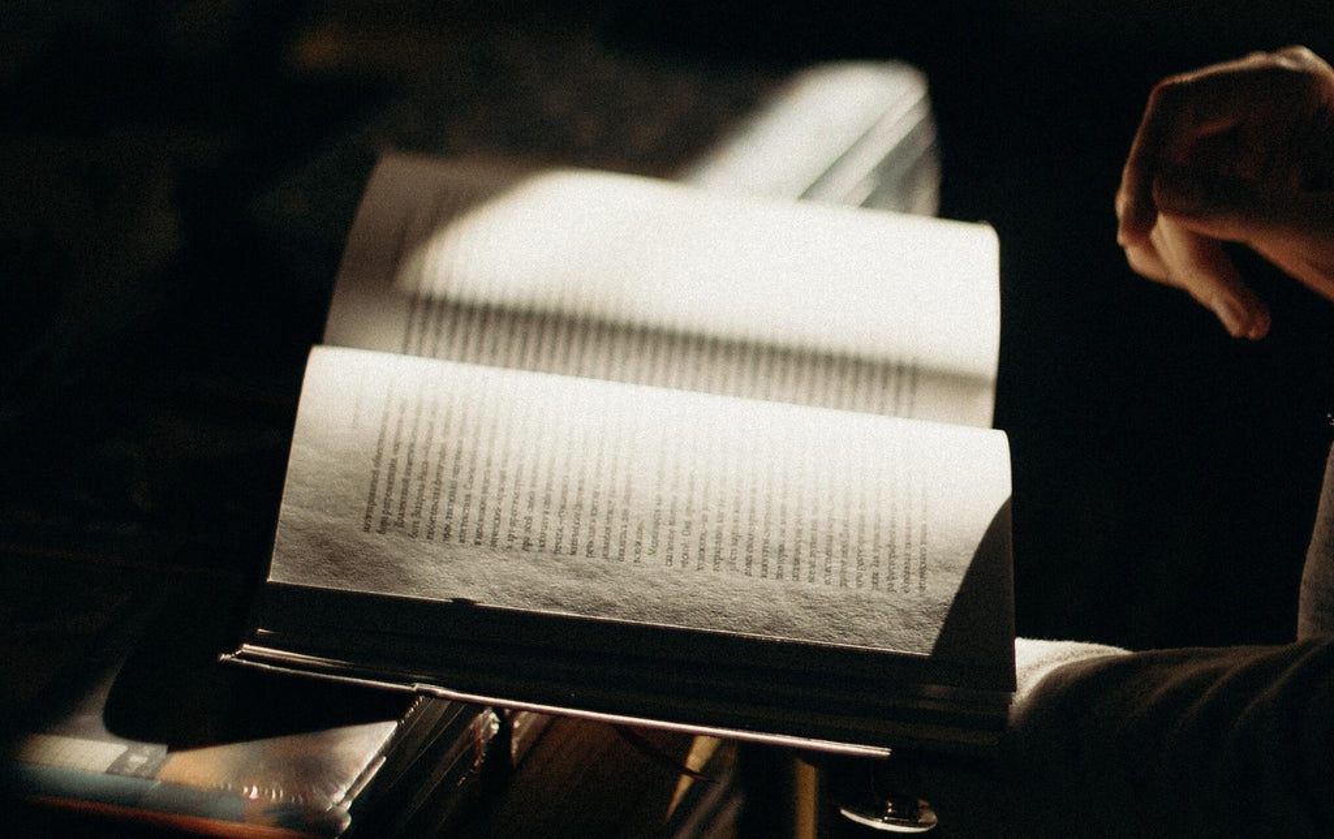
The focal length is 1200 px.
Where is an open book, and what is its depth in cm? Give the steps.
Pixel: (652, 460)
Endpoints: (298, 412), (1003, 508)
Apparent size = √((1003 - 298)² + (508 - 412)²) = 712 px
Actual size ≈ 20.5 cm
Depth = focal length · actual size / apparent size = 1200 · 20.5 / 712 = 34.6 cm
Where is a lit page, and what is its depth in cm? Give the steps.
Pixel: (632, 502)
Endpoints: (291, 469), (1006, 545)
Apparent size = √((1006 - 291)² + (545 - 469)²) = 719 px
Actual size ≈ 20.5 cm
Depth = focal length · actual size / apparent size = 1200 · 20.5 / 719 = 34.2 cm
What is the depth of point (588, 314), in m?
0.383
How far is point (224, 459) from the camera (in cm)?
38.7
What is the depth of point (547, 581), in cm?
33.3
